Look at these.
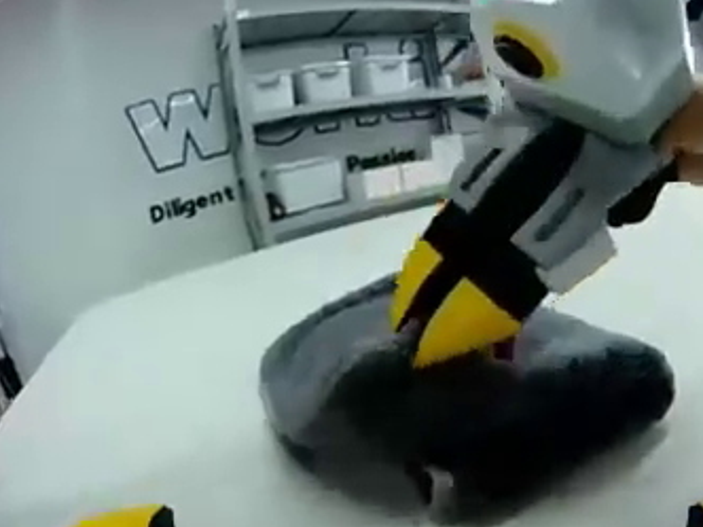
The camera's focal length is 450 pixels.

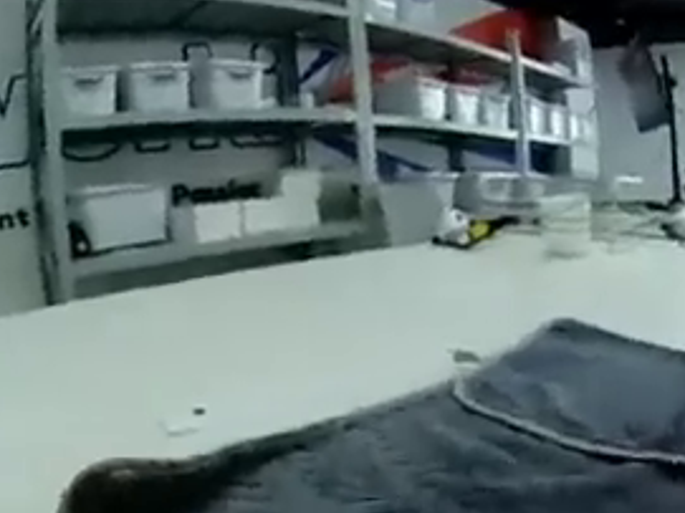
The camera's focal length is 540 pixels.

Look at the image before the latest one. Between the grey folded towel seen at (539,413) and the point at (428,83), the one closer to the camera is the grey folded towel seen at (539,413).
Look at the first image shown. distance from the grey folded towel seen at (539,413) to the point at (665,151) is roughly 0.13 m
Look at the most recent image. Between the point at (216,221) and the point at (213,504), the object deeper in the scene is the point at (216,221).
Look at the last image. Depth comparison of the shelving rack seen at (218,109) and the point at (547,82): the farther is the point at (547,82).
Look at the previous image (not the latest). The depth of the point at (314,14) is 2.22 m.
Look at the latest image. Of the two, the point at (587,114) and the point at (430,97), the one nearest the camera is the point at (430,97).
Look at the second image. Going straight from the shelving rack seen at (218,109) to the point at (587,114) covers 3.97 m.
